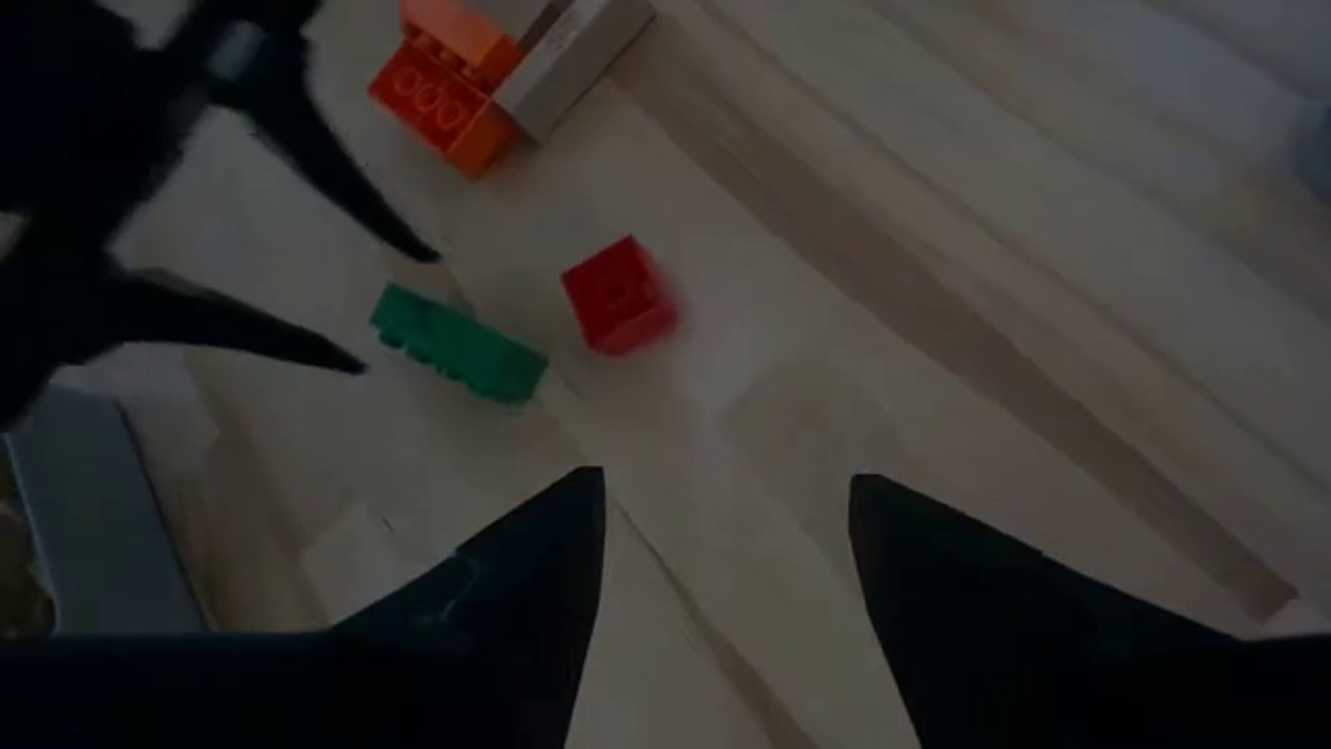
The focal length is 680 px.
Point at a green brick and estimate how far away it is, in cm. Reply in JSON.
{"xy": [473, 354], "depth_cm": 25.0}
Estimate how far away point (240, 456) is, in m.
0.32
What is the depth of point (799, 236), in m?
0.25
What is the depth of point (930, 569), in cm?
8.0
